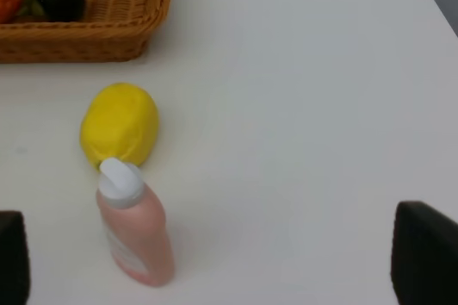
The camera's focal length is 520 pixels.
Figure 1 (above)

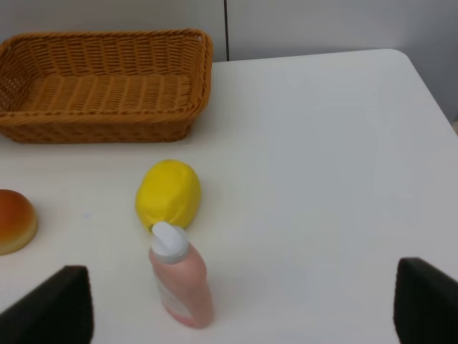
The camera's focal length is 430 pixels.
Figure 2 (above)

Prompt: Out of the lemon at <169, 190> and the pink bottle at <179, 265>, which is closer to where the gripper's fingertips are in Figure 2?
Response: pink bottle

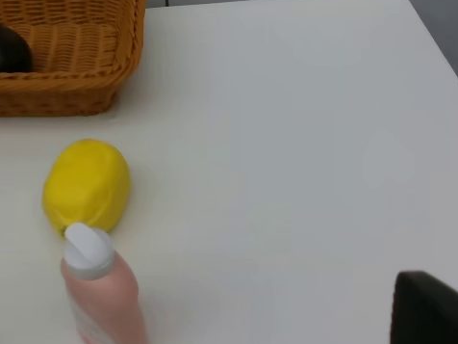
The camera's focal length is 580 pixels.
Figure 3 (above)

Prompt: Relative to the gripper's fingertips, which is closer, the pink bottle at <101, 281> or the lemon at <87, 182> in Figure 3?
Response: pink bottle

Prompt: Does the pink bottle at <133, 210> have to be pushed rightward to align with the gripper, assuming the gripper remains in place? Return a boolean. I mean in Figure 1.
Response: true

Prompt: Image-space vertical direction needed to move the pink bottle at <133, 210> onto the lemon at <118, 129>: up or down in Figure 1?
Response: up

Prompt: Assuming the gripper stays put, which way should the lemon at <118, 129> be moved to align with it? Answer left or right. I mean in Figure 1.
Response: right

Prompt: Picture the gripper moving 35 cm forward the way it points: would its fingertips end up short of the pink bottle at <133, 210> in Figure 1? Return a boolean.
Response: false

